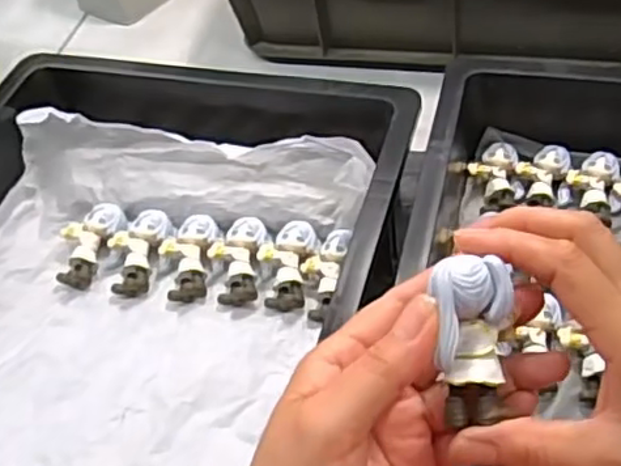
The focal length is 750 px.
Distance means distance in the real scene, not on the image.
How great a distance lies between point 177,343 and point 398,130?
19.1 cm

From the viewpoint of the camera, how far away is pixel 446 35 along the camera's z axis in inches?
23.48

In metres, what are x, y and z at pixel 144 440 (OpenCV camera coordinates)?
(-0.090, 0.115, 0.458)

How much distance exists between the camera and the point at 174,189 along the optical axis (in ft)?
1.779

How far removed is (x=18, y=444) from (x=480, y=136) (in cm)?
34.7

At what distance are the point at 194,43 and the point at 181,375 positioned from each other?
0.333 meters

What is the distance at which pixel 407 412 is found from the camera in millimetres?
285

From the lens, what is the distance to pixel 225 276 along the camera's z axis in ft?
1.678

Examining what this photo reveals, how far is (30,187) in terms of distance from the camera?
573mm

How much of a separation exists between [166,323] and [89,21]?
0.361 meters

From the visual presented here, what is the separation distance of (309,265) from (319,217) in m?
0.035

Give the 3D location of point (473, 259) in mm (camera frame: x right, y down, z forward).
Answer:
(61, 10, 274)

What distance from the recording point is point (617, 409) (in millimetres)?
255

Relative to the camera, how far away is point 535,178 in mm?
516

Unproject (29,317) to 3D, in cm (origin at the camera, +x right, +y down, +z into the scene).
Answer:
(-17.6, 5.2, 52.6)

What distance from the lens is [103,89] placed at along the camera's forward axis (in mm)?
583

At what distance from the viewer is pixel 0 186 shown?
1.833 ft

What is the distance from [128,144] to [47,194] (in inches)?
2.73
